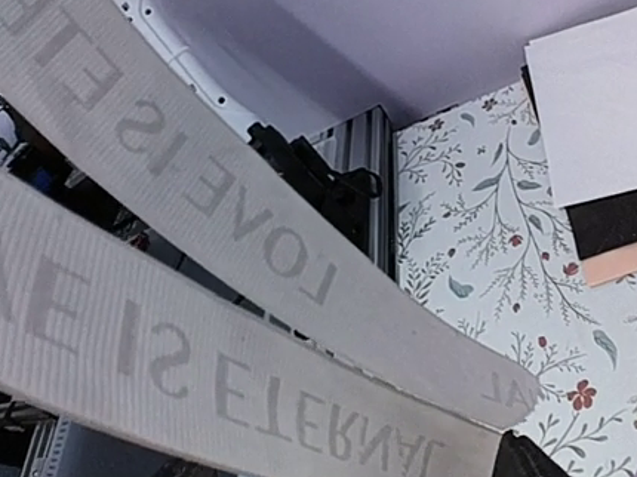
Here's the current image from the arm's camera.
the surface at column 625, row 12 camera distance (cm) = 44.7
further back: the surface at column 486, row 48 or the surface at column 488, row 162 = surface at column 486, row 48
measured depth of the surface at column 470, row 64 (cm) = 57.0
